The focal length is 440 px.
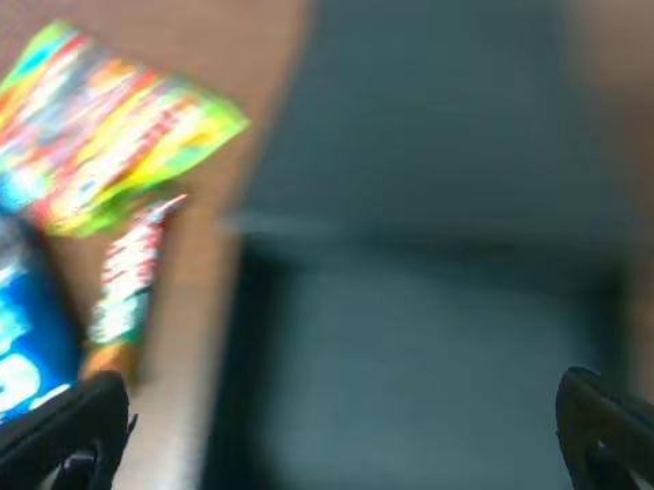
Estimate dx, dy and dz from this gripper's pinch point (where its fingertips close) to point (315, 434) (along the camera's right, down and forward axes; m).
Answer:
(-0.008, 0.080, 0.172)

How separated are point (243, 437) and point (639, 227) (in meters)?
0.277

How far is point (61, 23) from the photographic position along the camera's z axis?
1.244 ft

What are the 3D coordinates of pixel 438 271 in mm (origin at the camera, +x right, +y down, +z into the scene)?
(70, 17, 278)

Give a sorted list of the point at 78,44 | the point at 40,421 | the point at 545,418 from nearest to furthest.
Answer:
the point at 40,421
the point at 545,418
the point at 78,44

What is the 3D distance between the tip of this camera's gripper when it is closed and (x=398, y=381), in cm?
18.3

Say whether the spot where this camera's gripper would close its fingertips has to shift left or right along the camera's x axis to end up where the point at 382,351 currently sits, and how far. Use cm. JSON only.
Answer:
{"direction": "right", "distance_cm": 3.2}

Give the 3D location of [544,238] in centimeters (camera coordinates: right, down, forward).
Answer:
(13.6, -0.4, 27.4)

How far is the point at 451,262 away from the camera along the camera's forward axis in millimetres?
278

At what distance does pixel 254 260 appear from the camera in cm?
30.0

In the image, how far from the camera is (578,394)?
8.6 centimetres

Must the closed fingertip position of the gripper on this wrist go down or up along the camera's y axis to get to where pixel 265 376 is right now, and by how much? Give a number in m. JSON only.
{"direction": "down", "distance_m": 0.049}

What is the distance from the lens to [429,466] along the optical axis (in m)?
0.253

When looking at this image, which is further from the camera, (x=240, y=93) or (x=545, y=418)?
(x=240, y=93)

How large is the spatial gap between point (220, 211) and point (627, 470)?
278 mm

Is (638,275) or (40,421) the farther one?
(638,275)

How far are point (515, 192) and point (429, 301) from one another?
0.298 feet

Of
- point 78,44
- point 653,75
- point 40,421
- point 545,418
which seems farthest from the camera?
point 78,44

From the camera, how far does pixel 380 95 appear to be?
31.3cm

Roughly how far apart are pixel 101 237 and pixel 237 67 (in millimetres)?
163

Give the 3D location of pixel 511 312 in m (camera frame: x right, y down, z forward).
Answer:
(0.112, 0.041, 0.266)

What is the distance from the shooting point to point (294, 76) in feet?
1.081

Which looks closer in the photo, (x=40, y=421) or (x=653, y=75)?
(x=40, y=421)

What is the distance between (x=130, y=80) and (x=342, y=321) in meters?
0.237

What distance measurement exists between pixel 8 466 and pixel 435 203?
260mm

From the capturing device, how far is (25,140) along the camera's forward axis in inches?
12.83

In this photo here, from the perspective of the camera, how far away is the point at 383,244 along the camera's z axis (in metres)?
0.288
